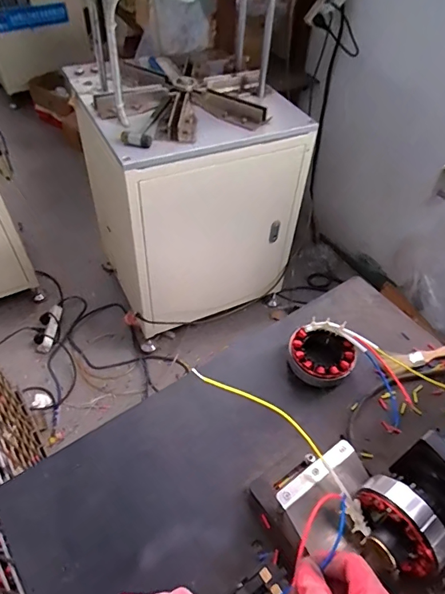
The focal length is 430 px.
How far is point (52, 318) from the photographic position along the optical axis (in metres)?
1.583

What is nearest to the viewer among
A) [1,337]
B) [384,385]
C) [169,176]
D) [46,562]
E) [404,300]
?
[46,562]

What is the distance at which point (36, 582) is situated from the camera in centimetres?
42.1

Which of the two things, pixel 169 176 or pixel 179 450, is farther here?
pixel 169 176

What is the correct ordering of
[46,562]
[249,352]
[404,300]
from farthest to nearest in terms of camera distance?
[404,300] → [249,352] → [46,562]

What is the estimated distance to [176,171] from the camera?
3.477 feet

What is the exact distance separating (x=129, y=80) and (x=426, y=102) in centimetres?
115.0

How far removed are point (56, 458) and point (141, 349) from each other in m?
1.029

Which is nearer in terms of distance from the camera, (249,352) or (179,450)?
(179,450)

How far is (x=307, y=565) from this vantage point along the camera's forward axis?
0.336 metres

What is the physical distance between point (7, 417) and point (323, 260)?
127.7 centimetres

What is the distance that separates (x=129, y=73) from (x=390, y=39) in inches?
37.11

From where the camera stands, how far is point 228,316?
5.194ft

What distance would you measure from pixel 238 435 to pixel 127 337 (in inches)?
43.40

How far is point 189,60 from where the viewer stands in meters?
1.298

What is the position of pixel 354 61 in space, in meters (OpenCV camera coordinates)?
(0.487, -0.865, 1.575)

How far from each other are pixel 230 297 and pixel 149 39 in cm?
98.8

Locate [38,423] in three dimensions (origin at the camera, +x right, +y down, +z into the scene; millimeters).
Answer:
(-566, 388, 1319)

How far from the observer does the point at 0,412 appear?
979 millimetres

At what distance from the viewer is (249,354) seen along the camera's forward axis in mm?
623

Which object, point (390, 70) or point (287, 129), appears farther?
point (390, 70)

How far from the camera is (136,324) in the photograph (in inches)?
63.33

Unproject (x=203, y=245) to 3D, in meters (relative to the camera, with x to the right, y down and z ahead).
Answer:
(-0.056, -0.153, 1.282)
